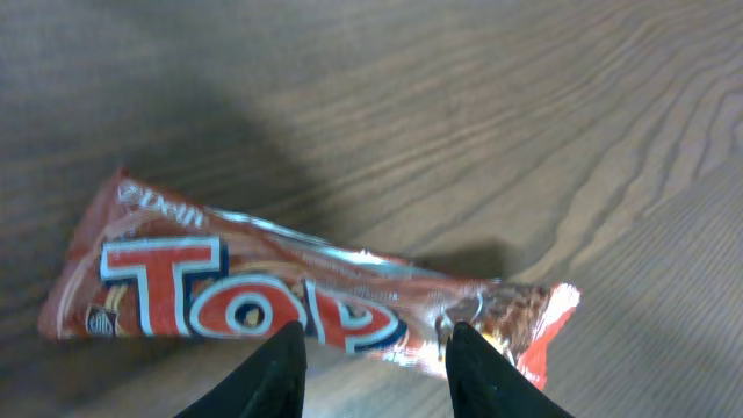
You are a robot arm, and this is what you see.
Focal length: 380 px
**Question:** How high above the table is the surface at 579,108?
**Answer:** about 0.0 inches

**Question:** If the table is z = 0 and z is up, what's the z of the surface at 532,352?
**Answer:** about 0.9 inches

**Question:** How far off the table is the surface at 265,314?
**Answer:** about 0.9 inches

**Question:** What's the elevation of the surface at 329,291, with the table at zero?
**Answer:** about 0.8 inches

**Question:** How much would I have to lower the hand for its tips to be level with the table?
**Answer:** about 1.9 inches

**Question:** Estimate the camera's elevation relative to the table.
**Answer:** about 5.6 inches

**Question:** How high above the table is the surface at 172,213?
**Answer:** about 0.8 inches

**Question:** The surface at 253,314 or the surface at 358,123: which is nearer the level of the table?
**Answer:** the surface at 358,123

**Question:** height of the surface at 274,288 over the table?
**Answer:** about 0.9 inches

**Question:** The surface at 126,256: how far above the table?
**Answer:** about 0.7 inches

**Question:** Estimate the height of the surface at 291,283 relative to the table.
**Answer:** about 0.9 inches

